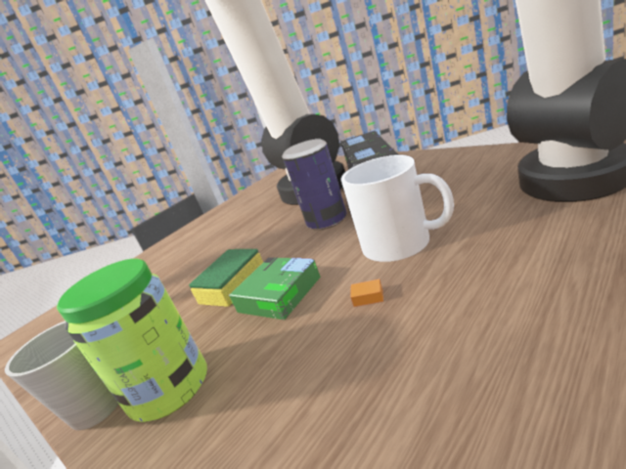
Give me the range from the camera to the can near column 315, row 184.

I'd say 575 millimetres.

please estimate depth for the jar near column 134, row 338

Roughly 327 millimetres.

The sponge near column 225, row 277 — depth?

Looks like 499 millimetres.

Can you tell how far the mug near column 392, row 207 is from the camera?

The camera is 447 millimetres from the mug near column 392, row 207.

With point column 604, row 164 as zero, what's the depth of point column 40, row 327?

My estimate is 157 millimetres.

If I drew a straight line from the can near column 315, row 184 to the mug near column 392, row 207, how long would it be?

Roughly 159 millimetres in a straight line.

